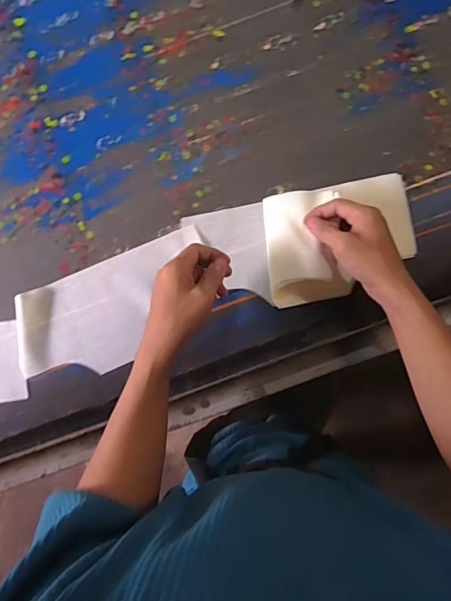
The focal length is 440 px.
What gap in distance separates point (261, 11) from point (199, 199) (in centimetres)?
28.3

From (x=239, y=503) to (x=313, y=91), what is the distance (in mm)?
513

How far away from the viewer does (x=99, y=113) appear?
616mm

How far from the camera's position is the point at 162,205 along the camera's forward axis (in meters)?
0.590

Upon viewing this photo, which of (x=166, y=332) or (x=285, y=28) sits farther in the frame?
(x=285, y=28)

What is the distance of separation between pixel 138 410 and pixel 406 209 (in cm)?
40.1

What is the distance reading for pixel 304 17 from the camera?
24.06 inches

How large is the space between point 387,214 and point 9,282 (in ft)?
1.631

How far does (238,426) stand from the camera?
690 millimetres

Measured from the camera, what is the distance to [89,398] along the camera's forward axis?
22.28 inches

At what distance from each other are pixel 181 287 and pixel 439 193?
0.359 metres

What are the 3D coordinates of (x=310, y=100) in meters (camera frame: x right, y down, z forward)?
(0.114, -0.268, 0.593)

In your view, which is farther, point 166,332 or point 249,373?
point 249,373

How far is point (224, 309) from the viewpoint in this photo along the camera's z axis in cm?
56.8

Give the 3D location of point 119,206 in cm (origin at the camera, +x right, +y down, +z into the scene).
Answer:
(-14.2, -12.7, 59.6)

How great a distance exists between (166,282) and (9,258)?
26.5cm

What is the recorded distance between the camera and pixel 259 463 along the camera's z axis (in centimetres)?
55.5

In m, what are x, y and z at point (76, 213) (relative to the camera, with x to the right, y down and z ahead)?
(-0.202, -0.117, 0.599)

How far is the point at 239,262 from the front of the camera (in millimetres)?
581

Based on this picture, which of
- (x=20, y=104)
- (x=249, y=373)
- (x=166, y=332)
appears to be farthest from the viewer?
(x=20, y=104)

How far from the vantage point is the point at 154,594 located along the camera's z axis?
0.268 metres

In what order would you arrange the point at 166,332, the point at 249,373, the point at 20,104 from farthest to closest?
the point at 20,104 > the point at 249,373 > the point at 166,332
